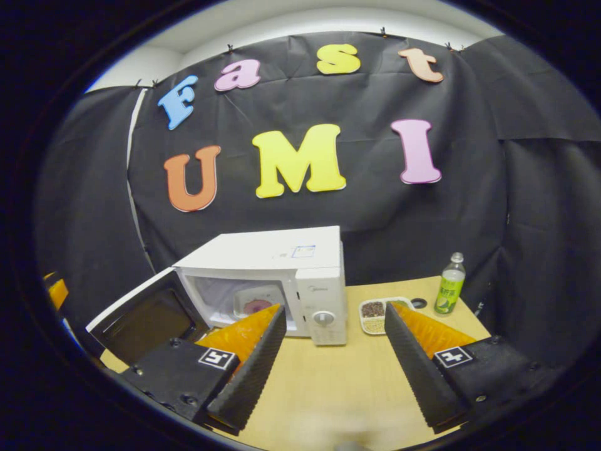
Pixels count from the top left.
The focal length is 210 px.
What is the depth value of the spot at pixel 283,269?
0.383 m or so.
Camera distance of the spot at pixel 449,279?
It's 0.361 m away.
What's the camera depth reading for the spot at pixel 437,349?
It's about 0.063 m away.
